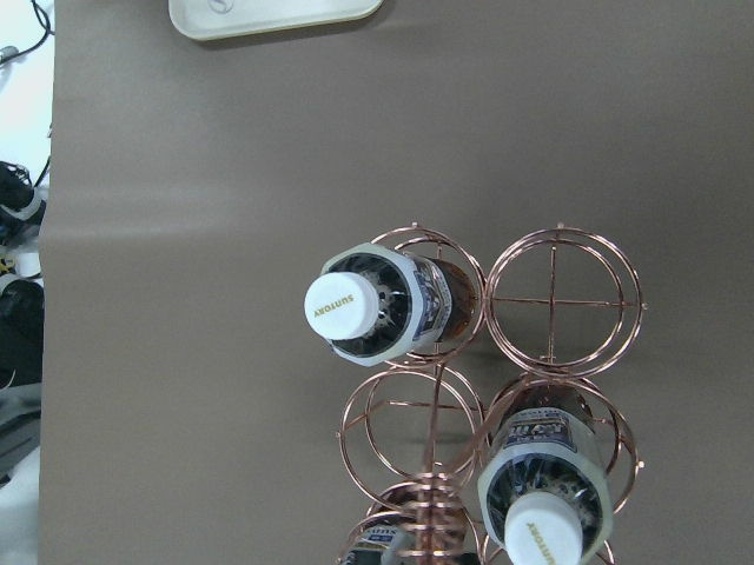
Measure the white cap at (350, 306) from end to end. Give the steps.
Physical size ≈ 4.2 cm
Edge pixels: (304, 306), (378, 306)
Size in the image = 378 − 304 = 74 px
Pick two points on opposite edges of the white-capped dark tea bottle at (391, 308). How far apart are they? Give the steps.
Physical size ≈ 7.2 cm
Edge pixels: (369, 244), (407, 353)
Size in the image = √((407 − 369)² + (353 − 244)²) = 115 px
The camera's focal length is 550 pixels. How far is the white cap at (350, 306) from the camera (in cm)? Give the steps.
Distance = focal length × physical size ÷ size in the image = 550 × 4.2 ÷ 74 = 31.2 cm
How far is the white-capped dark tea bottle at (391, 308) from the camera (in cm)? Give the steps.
Distance = focal length × physical size ÷ size in the image = 550 × 7.2 ÷ 115 = 34.4 cm
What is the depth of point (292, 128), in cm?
54.1
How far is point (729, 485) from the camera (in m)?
0.472
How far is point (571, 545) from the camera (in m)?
0.266
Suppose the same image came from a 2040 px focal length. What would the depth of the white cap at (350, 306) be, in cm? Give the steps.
Distance = focal length × physical size ÷ size in the image = 2040 × 4.2 ÷ 74 = 115.8 cm
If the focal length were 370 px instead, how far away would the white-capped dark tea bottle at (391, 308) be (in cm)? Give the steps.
Distance = focal length × physical size ÷ size in the image = 370 × 7.2 ÷ 115 = 23.2 cm
